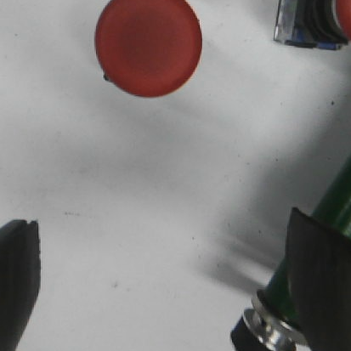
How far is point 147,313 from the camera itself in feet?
0.86

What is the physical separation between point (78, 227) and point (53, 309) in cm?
5.5

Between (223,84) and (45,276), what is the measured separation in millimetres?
152

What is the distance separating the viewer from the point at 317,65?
232mm

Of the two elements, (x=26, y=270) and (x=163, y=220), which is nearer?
(x=26, y=270)

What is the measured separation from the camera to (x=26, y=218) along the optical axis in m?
0.24

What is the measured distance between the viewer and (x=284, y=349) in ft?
0.63

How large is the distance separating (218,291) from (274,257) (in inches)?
1.61

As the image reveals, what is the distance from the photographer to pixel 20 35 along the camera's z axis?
20.7 cm

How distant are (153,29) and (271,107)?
111mm

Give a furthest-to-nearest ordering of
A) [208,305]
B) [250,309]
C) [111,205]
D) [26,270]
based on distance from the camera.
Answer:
[208,305], [111,205], [250,309], [26,270]

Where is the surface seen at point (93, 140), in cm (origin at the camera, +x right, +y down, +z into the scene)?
(-4.6, -1.9, 22.8)

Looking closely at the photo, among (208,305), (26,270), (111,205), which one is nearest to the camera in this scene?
(26,270)

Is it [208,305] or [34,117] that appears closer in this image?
[34,117]

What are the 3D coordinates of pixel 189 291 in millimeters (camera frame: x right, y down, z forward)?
(9, 72, 263)

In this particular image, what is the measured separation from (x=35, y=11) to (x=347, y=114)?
179 mm

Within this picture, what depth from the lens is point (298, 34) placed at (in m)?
0.20

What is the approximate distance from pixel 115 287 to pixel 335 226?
13.5 centimetres

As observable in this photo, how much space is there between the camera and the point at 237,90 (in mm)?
231

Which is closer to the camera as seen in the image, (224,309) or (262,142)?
(262,142)

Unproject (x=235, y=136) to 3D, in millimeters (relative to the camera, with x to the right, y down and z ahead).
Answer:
(34, -22, 238)

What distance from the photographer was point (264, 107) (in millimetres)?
235

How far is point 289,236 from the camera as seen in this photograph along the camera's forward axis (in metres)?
0.12
